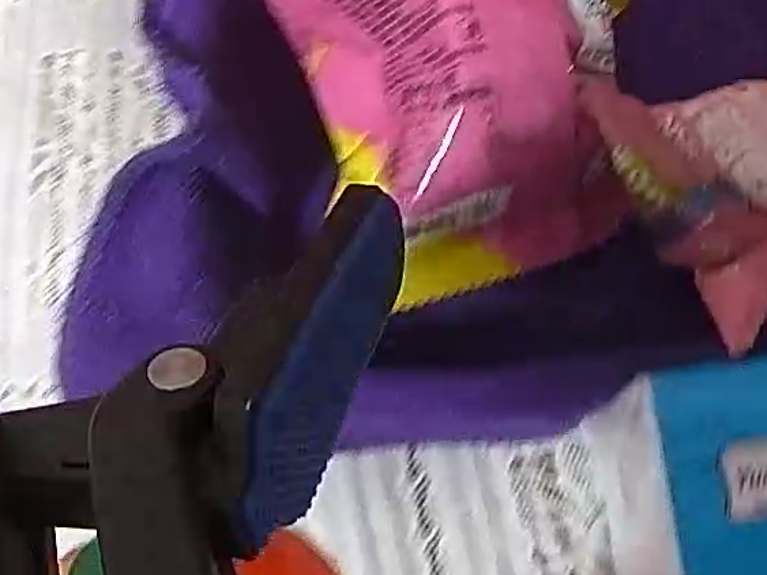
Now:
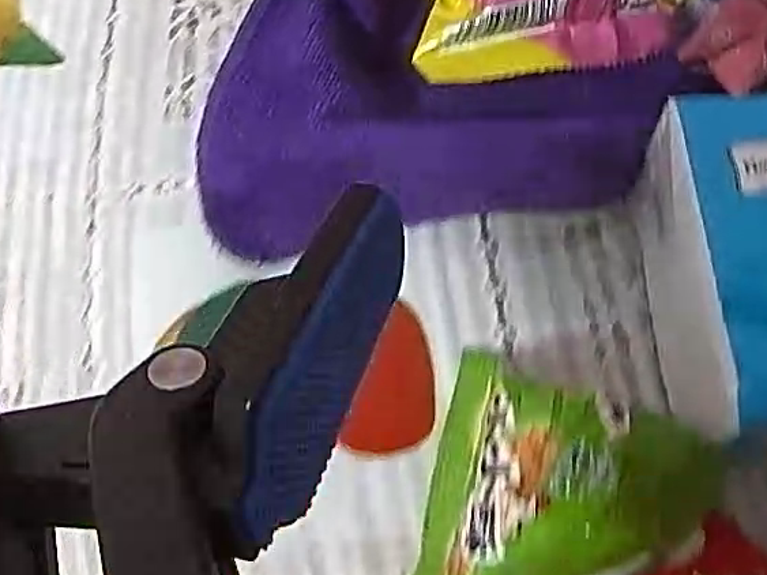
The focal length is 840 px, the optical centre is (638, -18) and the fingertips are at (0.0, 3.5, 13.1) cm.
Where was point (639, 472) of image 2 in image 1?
out of view
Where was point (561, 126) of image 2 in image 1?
[502, 374]
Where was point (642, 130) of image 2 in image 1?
[607, 379]
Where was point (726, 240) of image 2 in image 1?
out of view
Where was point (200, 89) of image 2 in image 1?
[68, 267]
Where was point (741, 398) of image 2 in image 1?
out of view
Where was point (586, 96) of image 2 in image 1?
[534, 327]
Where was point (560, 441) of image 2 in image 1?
out of view
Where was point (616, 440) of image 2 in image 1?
out of view
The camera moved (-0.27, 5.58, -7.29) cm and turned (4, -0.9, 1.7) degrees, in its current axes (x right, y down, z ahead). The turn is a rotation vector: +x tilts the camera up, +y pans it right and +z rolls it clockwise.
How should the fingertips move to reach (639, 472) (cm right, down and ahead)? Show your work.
Same point in image 1: out of view, so can't triangulate
Depth ≈ 15.1 cm
Right of the camera ≈ 0.0 cm
Down from the camera ≈ 10.0 cm
Offset = (right, down, depth) - fingertips = (0.0, 10.0, 15.1) - (0.0, 3.5, 13.1) = (0.0, 6.5, 2.0) cm
Between the fingers? no
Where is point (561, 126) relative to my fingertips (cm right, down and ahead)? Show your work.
Same point in image 1: (502, 374)
Lens distortion: too large to triangulate
Depth ≈ 22.7 cm
Right of the camera = (x - centre x) * depth / focal length = (561 - 638) * 22.7 / 840 = -2.1 cm
Down from the camera = (y - centre y) * depth / focal length = (126 - (-18)) * 22.7 / 840 = 3.9 cm
Offset = (right, down, depth) - fingertips = (-2.1, 3.9, 22.7) - (0.0, 3.5, 13.1) = (-2.1, 0.4, 9.6) cm
Between the fingers? no
